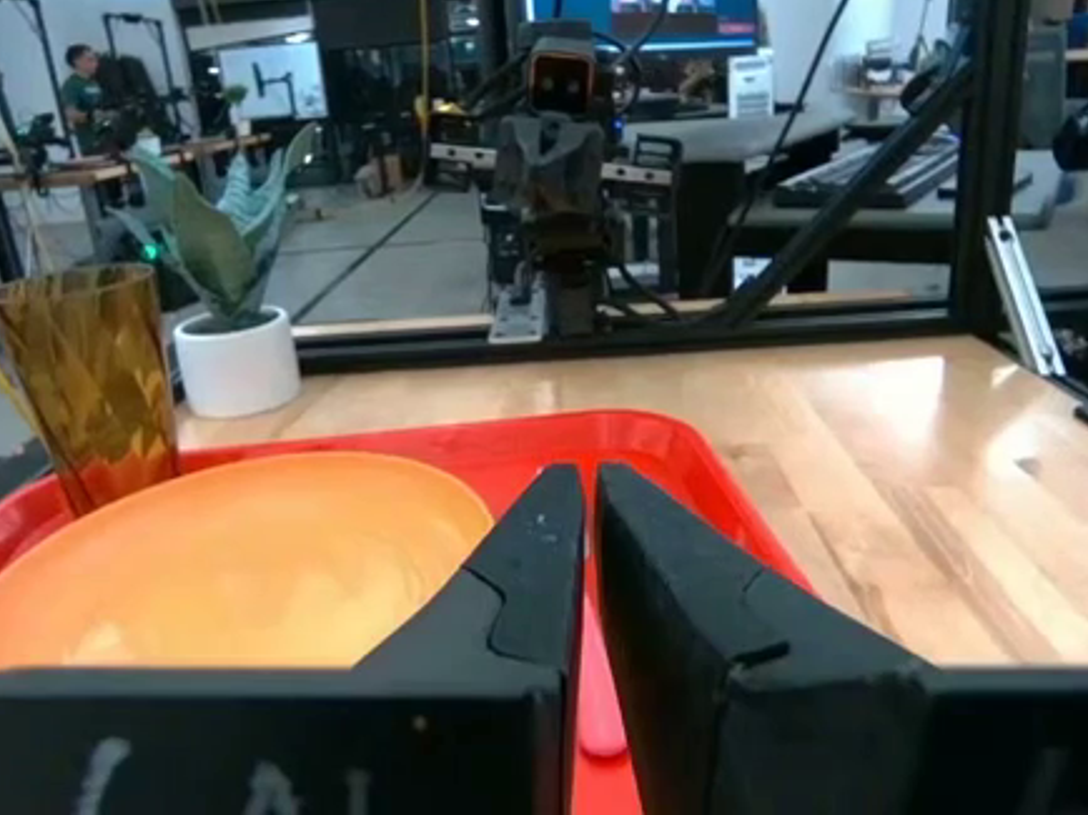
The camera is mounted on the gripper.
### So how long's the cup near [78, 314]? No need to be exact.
About 14 centimetres.

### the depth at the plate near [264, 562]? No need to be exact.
About 46 centimetres.

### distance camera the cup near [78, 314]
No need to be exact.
About 45 centimetres.

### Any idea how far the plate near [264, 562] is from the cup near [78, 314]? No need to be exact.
About 17 centimetres.

